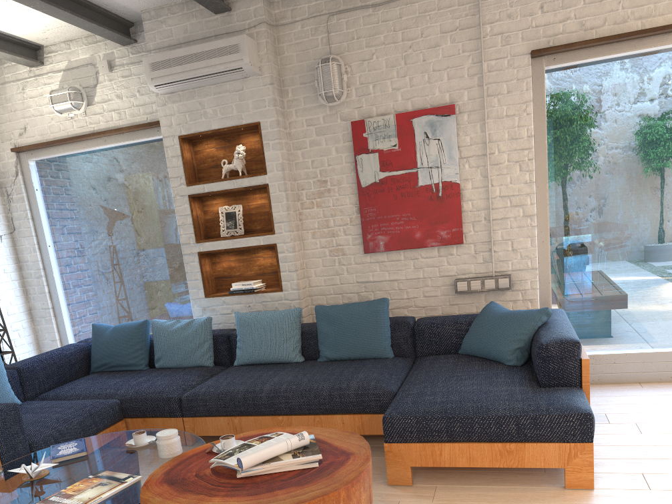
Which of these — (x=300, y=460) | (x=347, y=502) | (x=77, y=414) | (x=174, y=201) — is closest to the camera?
(x=347, y=502)

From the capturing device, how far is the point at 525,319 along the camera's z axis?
3482mm

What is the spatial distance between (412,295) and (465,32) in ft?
5.94

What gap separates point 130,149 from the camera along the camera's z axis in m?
5.14

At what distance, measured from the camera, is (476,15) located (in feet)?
13.9

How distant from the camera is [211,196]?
15.9 ft

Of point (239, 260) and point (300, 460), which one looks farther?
point (239, 260)

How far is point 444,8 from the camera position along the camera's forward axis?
14.0 feet

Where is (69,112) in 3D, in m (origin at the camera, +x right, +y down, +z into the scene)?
(-2.19, -1.12, 5.07)

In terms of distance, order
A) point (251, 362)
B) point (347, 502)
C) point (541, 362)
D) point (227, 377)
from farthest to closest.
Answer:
point (251, 362) → point (227, 377) → point (541, 362) → point (347, 502)

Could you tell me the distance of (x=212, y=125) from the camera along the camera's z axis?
15.2 feet

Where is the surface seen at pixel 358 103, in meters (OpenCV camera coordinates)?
(0.16, -1.05, 4.48)

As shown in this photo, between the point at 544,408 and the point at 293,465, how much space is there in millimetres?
1274

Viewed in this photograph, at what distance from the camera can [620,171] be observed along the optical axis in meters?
4.12

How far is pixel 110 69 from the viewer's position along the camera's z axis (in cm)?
500

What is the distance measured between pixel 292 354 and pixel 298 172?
1.43 m

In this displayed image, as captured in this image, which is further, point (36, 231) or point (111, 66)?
point (36, 231)

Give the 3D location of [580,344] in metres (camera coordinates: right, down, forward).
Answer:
(1.27, 0.48, 2.98)

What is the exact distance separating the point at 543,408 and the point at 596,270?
1.84 metres

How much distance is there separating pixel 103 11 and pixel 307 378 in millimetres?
3050

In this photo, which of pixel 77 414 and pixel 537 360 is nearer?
pixel 537 360

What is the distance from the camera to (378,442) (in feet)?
11.5

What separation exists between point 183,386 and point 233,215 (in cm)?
150
